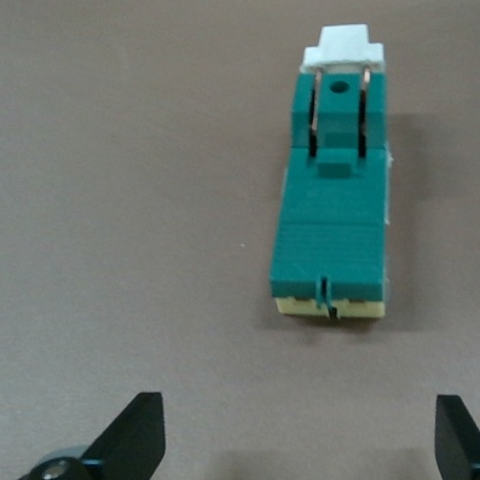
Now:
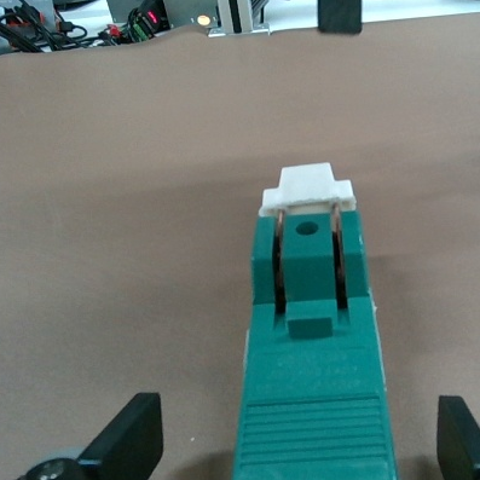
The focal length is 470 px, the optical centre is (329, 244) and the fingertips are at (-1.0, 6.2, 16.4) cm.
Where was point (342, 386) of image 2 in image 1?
[353, 215]
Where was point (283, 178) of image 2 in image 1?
[323, 37]
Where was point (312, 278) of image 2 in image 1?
[340, 130]
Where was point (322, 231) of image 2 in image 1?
[352, 90]
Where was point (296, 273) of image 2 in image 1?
[327, 125]
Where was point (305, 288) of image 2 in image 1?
[333, 138]
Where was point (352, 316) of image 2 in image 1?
[368, 163]
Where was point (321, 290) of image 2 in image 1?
[346, 141]
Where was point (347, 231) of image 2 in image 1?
[373, 92]
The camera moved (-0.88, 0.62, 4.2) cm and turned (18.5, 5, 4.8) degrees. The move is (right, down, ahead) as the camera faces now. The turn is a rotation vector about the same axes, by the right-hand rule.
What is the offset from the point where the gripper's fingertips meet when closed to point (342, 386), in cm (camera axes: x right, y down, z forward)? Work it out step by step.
Match in image 1: (353, 215)
Lens distortion: small
Corrected for the turn = (353, 215) rotated by (-18.5, -5, -4.8) degrees = (316, 369)
Disparity in x = 316 − 342 = -26 px
Pixels from centre = 316 − 329 = -13 px
Depth = (focal length × move right − pixels from centre × move ahead) / disparity = (470 × (-0.88) − (-13) × 4.2) / (-26) = (-413.6 − (-54.6)) / (-26) = -359 / (-26) = 13.8 cm
Right of the camera = (x − centre x) × depth / focal length = (342 − 329) × 13.8 / 470 = 0.4 cm
Down from the camera = (y − centre y) × depth / focal length = (386 − 244) × 13.8 / 470 = 4.2 cm
From the fingertips = (right, down, depth) − fingertips = (0.4, 4.2, 13.8) − (-1.0, 6.2, 16.4) = (1.4, -2.0, -2.6) cm
Would closing now pinch that exact spot? no
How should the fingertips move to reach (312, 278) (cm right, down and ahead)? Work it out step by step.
Match in image 1: (340, 130)
Lens distortion: small
Corrected for the turn = (340, 130) rotated by (-18.5, -5, -4.8) degrees = (296, 285)
Disparity in x = 296 − 312 = -16 px
Pixels from centre = 296 − 329 = -33 px
Depth = (focal length × move right − pixels from centre × move ahead) / disparity = (470 × (-0.88) − (-33) × 4.2) / (-16) = (-413.6 − (-138.6)) / (-16) = -275 / (-16) = 17.2 cm
Right of the camera = (x − centre x) × depth / focal length = (312 − 329) × 17.2 / 470 = -0.6 cm
Down from the camera = (y − centre y) × depth / focal length = (278 − 244) × 17.2 / 470 = 1.2 cm
From the fingertips = (right, down, depth) − fingertips = (-0.6, 1.2, 17.2) − (-1.0, 6.2, 16.4) = (0.4, -5.0, 0.8) cm
Would closing now pinch that exact spot? no
